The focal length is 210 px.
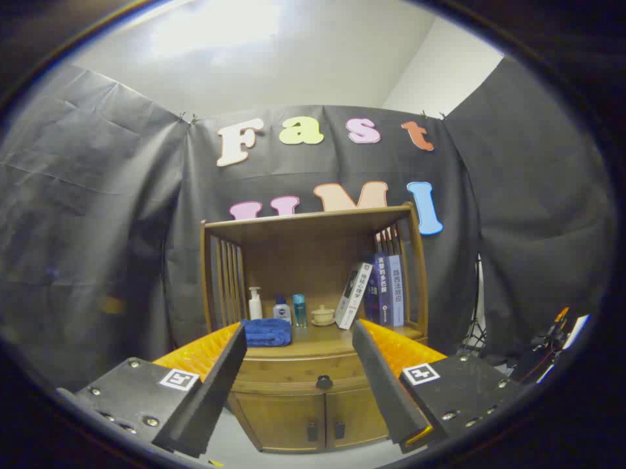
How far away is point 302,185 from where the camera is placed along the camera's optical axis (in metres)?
1.029

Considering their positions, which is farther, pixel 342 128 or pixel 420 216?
pixel 342 128

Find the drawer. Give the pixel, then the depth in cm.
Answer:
(294,376), 39.8 cm

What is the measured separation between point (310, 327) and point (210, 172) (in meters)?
0.990

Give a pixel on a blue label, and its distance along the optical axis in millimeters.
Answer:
(282, 310), 727 millimeters

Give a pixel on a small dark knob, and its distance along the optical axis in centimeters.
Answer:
[324, 382], 38.4 centimeters

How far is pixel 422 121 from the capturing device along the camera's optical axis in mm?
1269

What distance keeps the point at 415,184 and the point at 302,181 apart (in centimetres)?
60.9

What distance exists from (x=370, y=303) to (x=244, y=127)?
51.33 inches

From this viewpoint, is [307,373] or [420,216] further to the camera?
[420,216]

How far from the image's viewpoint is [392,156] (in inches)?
43.99

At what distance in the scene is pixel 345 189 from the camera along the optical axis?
1032mm

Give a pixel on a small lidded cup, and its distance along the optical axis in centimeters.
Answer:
[323, 316], 68.9 centimeters

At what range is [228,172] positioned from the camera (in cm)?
102.4

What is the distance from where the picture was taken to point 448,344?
2.877 ft

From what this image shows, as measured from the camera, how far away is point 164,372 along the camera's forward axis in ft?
0.177

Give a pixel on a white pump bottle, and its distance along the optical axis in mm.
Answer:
(255, 303), 720 mm

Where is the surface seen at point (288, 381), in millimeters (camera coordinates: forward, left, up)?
(394, 51, -404)

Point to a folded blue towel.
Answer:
(267, 331)

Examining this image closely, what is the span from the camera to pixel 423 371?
6.3 cm

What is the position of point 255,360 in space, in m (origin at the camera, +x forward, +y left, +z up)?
(0.407, 0.130, -0.340)

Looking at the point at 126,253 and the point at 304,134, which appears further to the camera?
the point at 304,134

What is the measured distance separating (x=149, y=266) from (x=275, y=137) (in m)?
1.023
